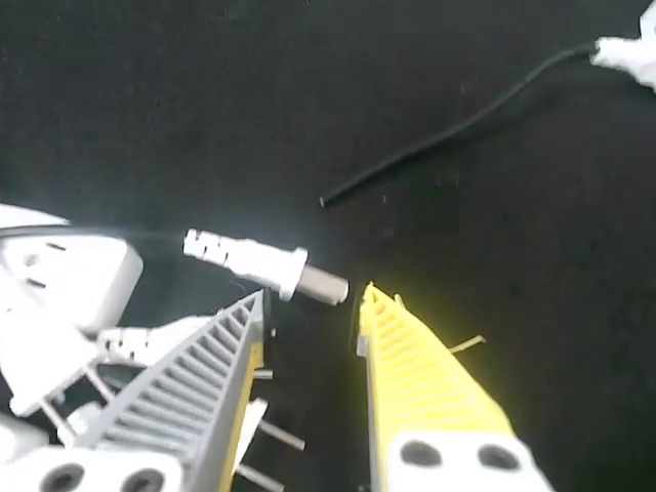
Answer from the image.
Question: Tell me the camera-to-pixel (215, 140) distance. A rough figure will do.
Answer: 19 centimetres

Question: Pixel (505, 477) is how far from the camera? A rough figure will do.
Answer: 7 centimetres

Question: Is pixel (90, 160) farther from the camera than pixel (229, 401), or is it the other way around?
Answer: Pixel (90, 160)

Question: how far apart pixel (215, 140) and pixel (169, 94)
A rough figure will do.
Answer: 3 centimetres

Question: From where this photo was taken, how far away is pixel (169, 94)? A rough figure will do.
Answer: 19 centimetres

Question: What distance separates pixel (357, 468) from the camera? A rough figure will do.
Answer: 15 centimetres

